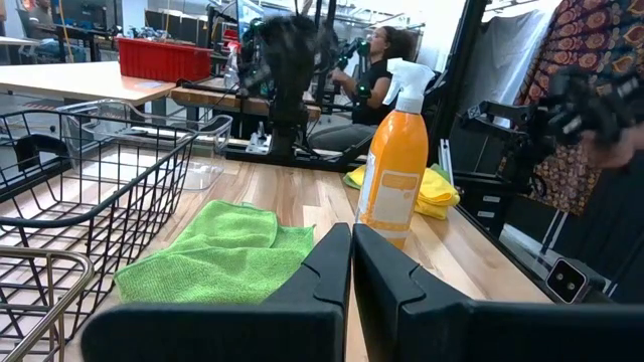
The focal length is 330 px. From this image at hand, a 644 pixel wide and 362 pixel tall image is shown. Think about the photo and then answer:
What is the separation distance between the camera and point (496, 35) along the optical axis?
118.85 inches

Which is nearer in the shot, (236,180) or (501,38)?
(236,180)

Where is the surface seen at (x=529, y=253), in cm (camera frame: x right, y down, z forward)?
(145.0, 49.5, 228.1)

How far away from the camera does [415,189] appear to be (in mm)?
441

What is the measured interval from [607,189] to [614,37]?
3.067 feet

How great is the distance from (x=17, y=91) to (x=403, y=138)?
1.519 meters

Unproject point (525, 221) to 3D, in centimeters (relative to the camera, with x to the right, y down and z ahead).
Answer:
(155.2, 29.2, 249.2)

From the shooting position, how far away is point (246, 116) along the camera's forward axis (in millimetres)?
1751

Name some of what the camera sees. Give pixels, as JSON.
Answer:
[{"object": "person", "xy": [377, 60]}]

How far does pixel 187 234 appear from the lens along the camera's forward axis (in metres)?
0.404

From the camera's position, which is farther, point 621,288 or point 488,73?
point 488,73

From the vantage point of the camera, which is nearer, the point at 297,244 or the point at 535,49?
the point at 297,244

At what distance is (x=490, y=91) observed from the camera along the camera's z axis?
9.735 feet

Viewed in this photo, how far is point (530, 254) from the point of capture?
226.5cm

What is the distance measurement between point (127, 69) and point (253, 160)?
164.6 cm

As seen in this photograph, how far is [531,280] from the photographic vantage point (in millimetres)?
443

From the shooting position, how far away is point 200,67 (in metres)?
2.108

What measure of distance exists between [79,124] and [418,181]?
0.544 meters
